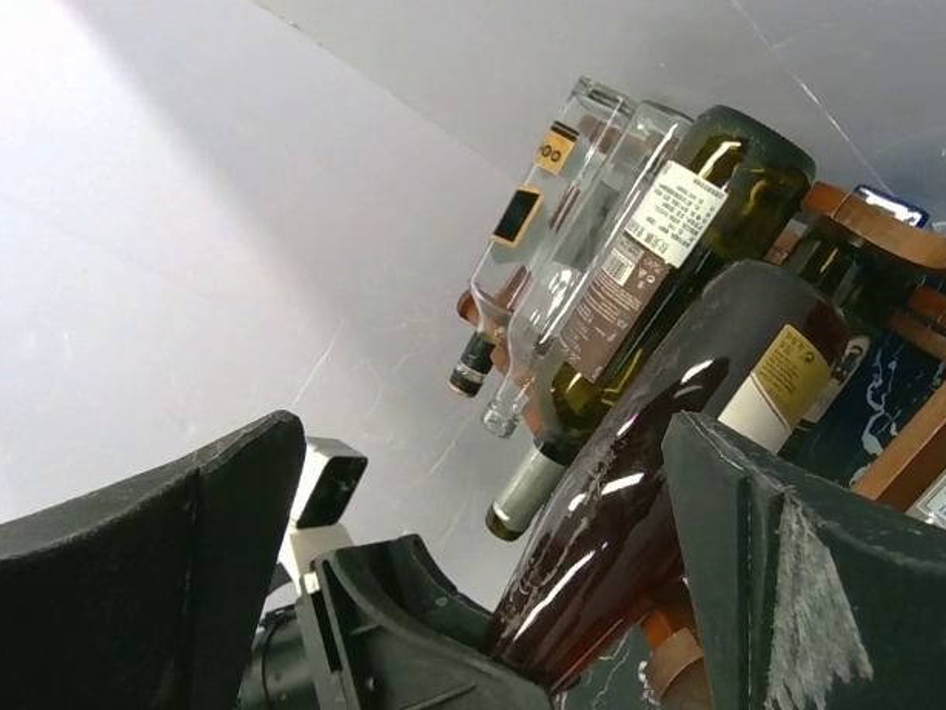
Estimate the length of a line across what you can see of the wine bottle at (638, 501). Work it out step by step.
True span ~ 20.8 cm
Endpoints: (512, 668), (806, 282)
Span in pixels = sqrt((806 - 512)**2 + (668 - 282)**2) = 485 px
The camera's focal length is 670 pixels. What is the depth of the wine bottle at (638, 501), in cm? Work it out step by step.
Distance = focal length * true span / span in pixels = 670 * 20.8 / 485 = 28.7 cm
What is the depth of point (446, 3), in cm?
59.1
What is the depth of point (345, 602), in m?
0.301
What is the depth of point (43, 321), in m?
0.624
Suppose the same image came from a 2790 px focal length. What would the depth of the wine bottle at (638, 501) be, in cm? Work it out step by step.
Distance = focal length * true span / span in pixels = 2790 * 20.8 / 485 = 119.7 cm
